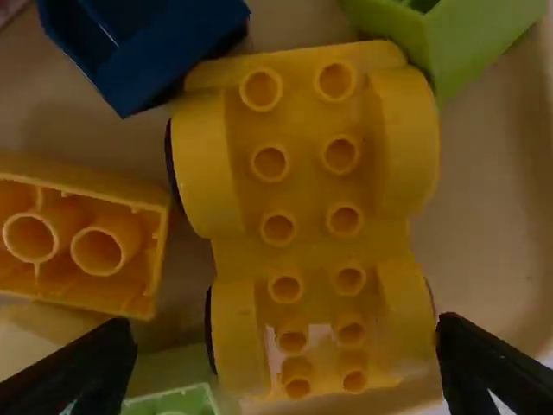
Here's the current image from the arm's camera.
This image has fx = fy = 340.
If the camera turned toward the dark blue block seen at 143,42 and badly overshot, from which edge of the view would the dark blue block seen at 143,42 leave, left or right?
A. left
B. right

B. right

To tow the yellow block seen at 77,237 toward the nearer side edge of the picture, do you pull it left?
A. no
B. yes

B. yes

